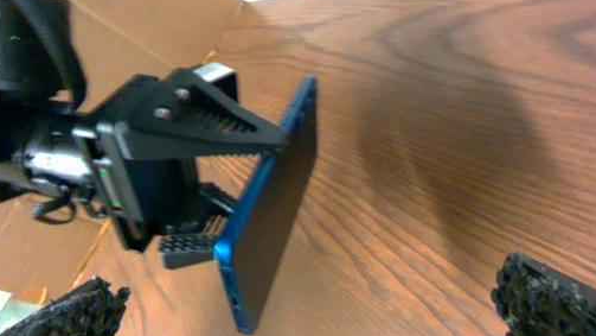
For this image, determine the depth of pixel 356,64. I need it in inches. 18.3 in or so.
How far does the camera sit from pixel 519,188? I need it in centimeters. About 26.8 cm.
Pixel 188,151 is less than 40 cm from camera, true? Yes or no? yes
